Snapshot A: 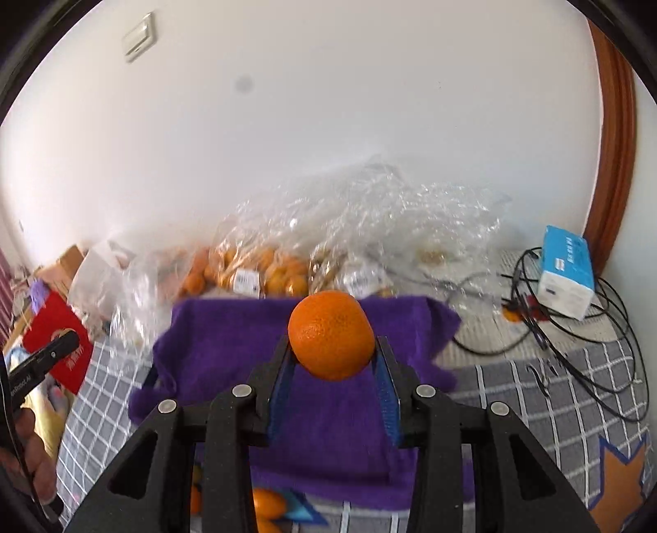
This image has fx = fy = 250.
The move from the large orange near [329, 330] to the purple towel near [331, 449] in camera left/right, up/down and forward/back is 0 millimetres right, 136 millimetres down and 94 millimetres forward.
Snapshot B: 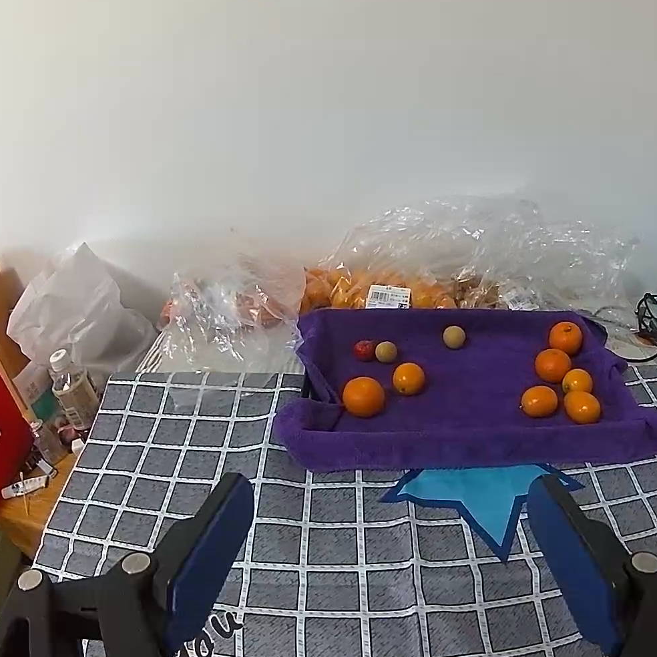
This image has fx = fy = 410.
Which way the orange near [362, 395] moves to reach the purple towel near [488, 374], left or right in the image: right.
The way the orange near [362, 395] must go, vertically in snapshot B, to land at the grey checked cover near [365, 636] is down.
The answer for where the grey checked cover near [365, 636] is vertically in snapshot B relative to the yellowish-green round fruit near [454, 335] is down.
